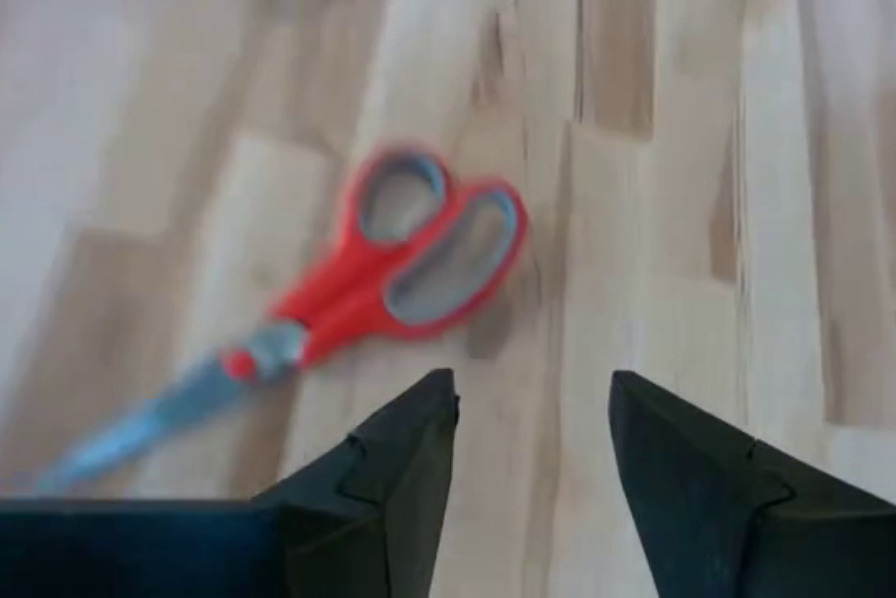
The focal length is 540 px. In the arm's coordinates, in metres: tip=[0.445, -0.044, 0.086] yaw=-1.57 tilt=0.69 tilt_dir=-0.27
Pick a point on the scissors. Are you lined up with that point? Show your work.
Scissors: at (374, 291)
Going straight down, the gripper lands at: (465, 435)
Gap right in the image ≈ -0.037 m
Gap up in the image ≈ 0.049 m
Image right, in the arm's axes = (cos(yaw), sin(yaw)) = (cos(-1.57), sin(-1.57)) = (0.001, -1.000)
Image up, in the arm's axes = (-sin(yaw), cos(yaw)) = (1.000, 0.001)
Move = gap right × image right + gap up × image up = -0.037 × (0.001, -1.000) + 0.049 × (1.000, 0.001) = (0.049, 0.037) m
New position = tip + move = (0.445, -0.044) + (0.049, 0.037) = (0.494, -0.007) m
Length of the move = √(0.049² + 0.037²) = 0.061 m
Lined up (within 0.02 m)? 0.061 ≥ 0.02, so no
